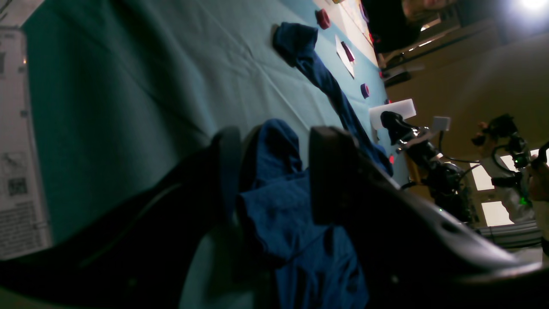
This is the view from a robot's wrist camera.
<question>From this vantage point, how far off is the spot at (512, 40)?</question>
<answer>93.8in</answer>
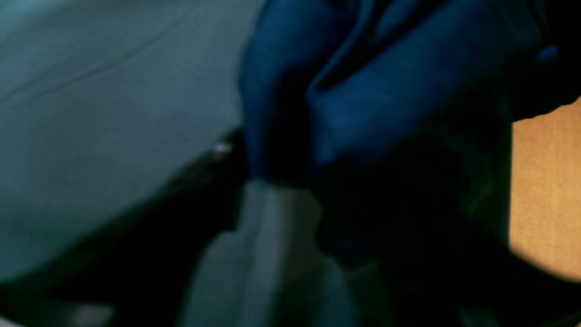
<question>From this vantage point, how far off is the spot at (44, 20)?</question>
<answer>6.1in</answer>
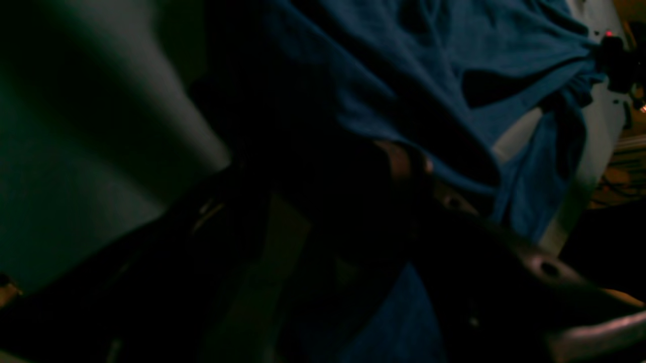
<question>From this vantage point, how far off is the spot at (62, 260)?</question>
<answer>3.8in</answer>
